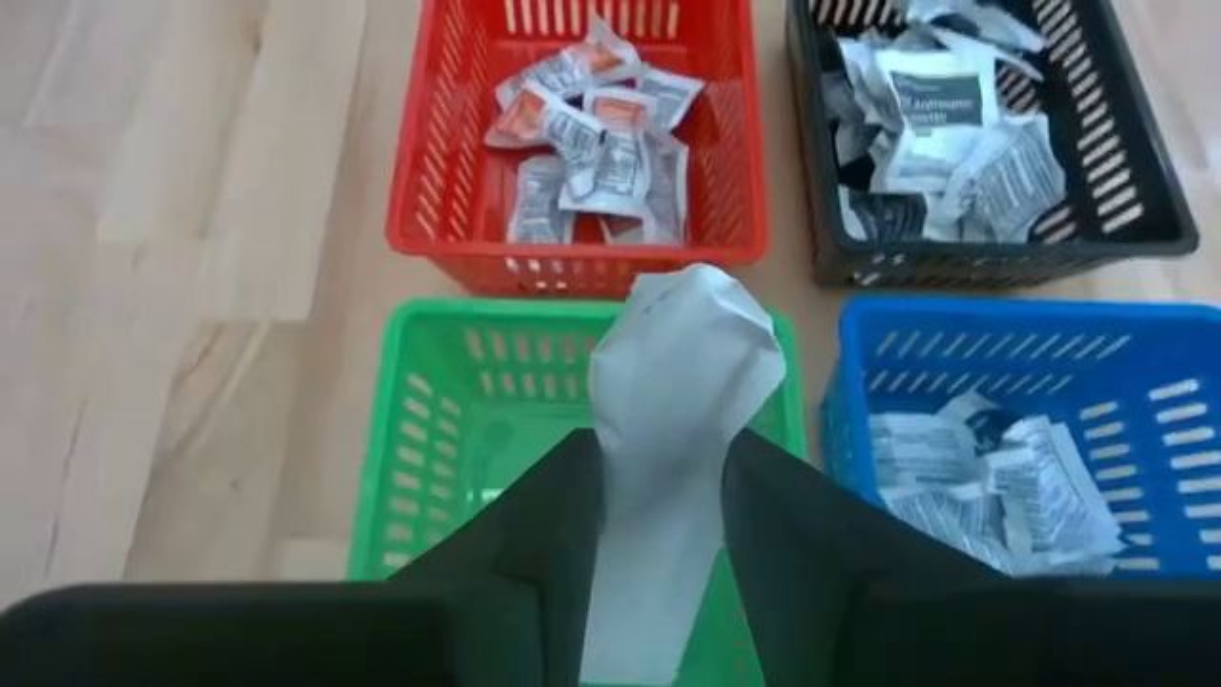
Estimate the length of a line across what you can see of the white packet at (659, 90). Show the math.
True size ≈ 2.5 cm
Edge pixels: (639, 77), (688, 108)
Size in the image = √((688 - 639)² + (108 - 77)²) = 58 px
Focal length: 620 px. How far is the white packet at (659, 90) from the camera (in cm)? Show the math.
Distance = focal length · true size / size in the image = 620 · 2.5 / 58 = 26.7 cm
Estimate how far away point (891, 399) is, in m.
0.218
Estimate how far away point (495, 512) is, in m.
0.070
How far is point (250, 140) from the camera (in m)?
0.259
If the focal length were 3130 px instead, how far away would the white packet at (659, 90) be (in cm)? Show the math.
Distance = focal length · true size / size in the image = 3130 · 2.5 / 58 = 134.9 cm
